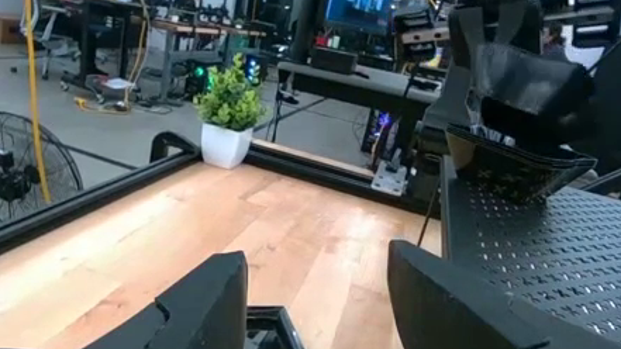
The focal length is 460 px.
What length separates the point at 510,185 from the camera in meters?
0.349

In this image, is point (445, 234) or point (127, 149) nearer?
point (445, 234)

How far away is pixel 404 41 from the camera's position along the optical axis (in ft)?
1.506

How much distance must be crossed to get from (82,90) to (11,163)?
11.149 feet

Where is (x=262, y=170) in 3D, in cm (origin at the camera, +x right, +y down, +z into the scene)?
(-8.6, -0.6, 79.8)

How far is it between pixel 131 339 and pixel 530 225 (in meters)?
0.312

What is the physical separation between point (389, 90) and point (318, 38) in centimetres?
26.5

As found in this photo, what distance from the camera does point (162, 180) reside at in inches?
25.77

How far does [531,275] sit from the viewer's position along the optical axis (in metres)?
0.253

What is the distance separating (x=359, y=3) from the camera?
1.310 m

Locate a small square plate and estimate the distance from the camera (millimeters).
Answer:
(266, 337), 370 millimeters

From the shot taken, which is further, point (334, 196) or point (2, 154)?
point (2, 154)

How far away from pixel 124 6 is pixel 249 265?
424.5 cm

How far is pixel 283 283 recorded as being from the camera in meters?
0.467

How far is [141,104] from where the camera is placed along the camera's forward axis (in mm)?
4647

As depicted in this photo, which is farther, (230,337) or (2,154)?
(2,154)

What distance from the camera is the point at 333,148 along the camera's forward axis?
3539mm

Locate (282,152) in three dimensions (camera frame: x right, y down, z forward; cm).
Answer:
(-5.6, -4.1, 86.8)
